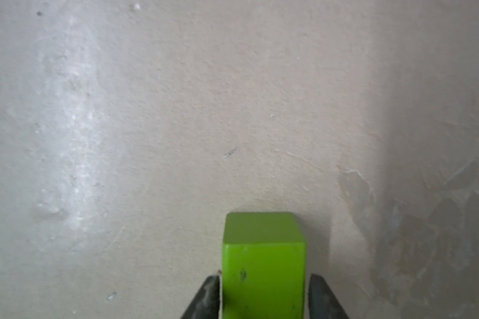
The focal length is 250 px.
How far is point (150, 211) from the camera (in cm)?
11.0
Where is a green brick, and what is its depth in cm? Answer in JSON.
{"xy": [264, 242], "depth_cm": 8.6}
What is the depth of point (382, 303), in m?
0.127
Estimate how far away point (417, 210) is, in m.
0.124
